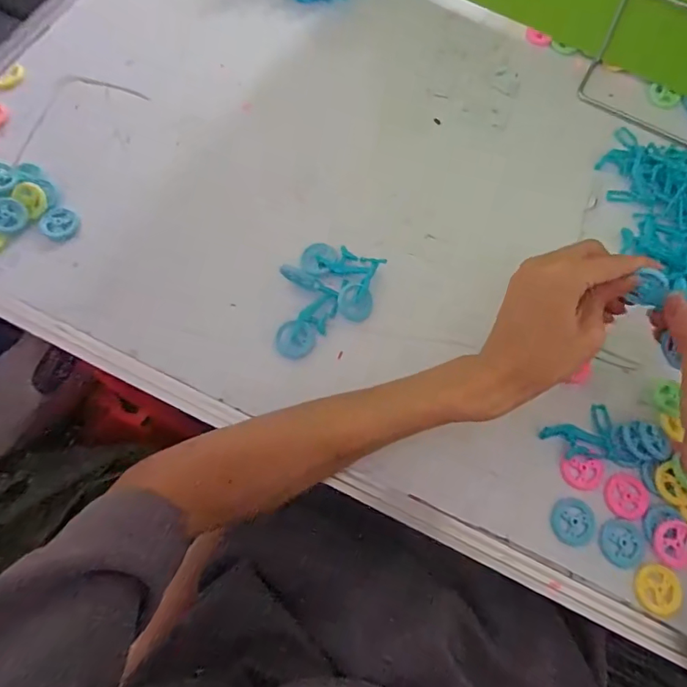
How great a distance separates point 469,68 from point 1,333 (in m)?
0.584

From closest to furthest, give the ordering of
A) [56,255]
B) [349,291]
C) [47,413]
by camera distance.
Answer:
[349,291], [56,255], [47,413]

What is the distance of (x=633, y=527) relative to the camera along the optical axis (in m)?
0.325

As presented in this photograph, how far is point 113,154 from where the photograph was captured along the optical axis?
0.426 metres

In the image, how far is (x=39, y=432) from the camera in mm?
714

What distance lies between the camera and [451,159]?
1.387 ft

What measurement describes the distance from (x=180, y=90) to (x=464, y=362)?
37.2 centimetres

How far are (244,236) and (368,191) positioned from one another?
11.4 cm

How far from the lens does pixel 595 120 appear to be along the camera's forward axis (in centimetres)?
41.3

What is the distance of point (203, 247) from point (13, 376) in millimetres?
372

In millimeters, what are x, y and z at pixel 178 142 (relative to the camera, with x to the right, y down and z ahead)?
(-142, -181, 432)

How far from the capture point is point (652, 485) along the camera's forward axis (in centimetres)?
32.7

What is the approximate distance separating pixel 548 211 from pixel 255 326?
272 mm

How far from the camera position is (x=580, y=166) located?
404mm

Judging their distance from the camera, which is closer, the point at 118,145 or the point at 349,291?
the point at 349,291

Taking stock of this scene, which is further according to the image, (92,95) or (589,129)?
(92,95)

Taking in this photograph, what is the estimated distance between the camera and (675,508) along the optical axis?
1.056ft

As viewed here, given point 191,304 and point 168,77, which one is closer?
point 191,304

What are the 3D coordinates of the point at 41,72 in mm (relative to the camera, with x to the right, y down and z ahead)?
(-283, -262, 477)

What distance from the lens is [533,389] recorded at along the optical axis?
288 millimetres

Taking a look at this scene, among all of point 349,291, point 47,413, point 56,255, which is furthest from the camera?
point 47,413

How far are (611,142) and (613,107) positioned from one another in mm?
44

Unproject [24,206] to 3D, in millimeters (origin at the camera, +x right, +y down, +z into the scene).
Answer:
(-260, -118, 428)
